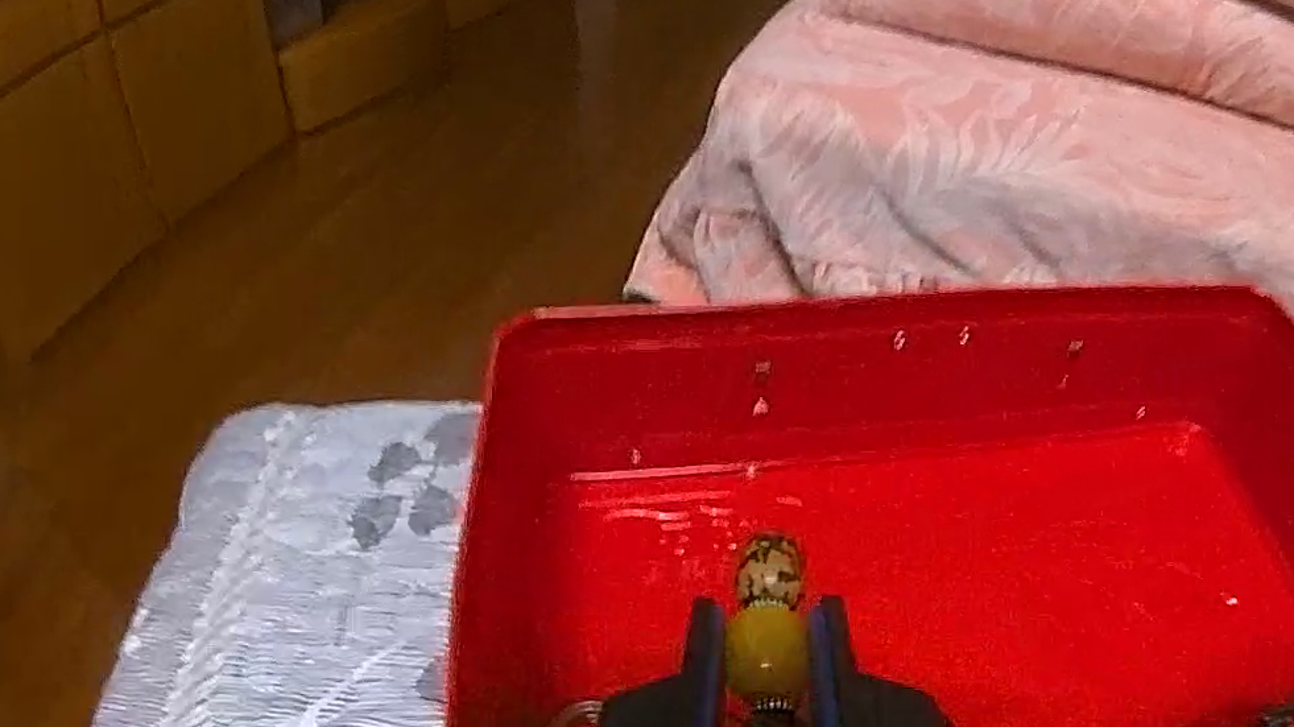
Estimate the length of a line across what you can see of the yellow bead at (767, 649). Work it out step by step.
Real size ≈ 1.4 cm
Endpoints: (767, 603), (767, 698)
Size in pixels = 698 - 603 = 95 px
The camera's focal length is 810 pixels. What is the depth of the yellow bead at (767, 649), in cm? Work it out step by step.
Depth = focal length × real size / size in pixels = 810 × 1.4 / 95 = 11.9 cm
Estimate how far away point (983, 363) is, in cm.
24.4
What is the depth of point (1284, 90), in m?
0.634
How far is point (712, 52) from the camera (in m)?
1.903
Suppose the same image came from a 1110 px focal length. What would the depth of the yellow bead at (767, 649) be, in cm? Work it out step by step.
Depth = focal length × real size / size in pixels = 1110 × 1.4 / 95 = 16.4 cm
